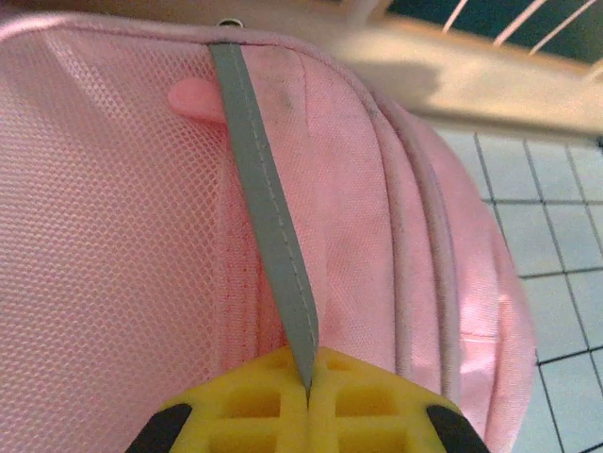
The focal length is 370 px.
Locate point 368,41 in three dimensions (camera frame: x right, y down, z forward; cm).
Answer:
(6.6, -17.7, 35.2)

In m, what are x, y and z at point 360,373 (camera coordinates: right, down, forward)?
(0.012, 0.029, 0.076)

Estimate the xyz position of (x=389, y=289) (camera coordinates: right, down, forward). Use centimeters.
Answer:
(3.1, 2.1, 12.8)

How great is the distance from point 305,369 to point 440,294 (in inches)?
3.05

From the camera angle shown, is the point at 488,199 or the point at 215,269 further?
the point at 488,199

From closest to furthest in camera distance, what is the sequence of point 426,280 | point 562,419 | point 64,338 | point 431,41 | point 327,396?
1. point 327,396
2. point 64,338
3. point 426,280
4. point 431,41
5. point 562,419

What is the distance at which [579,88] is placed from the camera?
491 millimetres

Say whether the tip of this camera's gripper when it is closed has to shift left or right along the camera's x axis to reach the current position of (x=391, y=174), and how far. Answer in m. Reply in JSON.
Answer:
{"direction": "right", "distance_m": 0.032}

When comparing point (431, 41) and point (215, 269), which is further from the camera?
point (431, 41)

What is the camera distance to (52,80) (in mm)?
112

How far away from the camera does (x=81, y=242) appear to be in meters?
0.10

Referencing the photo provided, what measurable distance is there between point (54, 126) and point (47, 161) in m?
0.01

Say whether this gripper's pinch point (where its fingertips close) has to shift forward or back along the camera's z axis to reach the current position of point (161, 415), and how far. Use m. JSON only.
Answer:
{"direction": "back", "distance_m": 0.033}

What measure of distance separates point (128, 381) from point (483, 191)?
1.577ft

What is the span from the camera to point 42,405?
0.10 m

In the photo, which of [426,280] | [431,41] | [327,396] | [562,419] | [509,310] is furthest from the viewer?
[562,419]

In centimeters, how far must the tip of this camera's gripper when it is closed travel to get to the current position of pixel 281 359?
1.4

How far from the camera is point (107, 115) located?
0.11 m

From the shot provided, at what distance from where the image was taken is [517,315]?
159 mm

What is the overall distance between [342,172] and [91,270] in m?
0.08

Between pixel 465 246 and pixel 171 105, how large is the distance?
0.12 metres

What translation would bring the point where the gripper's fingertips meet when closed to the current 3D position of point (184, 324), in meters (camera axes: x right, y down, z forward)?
(-0.034, -0.007, 0.012)

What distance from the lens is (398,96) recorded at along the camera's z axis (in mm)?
442

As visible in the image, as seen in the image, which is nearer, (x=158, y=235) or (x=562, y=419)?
(x=158, y=235)

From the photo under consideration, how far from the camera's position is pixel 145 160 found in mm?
111

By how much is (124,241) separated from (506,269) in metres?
0.15

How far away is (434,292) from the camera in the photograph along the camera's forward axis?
5.37 inches
